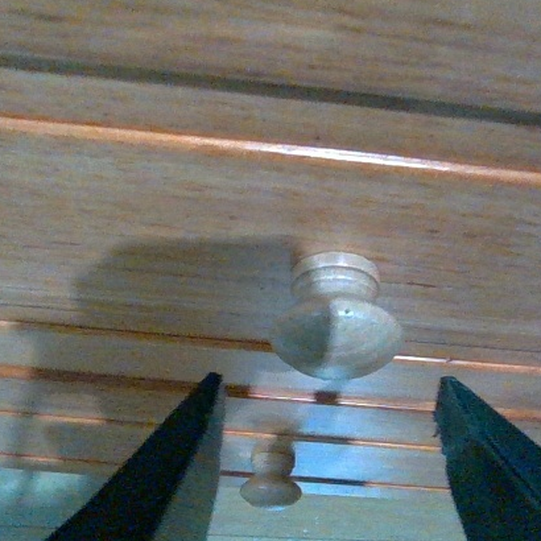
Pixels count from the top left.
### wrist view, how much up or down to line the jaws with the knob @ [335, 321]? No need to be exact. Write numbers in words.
Up: two centimetres

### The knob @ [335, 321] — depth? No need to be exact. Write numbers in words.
Nine centimetres

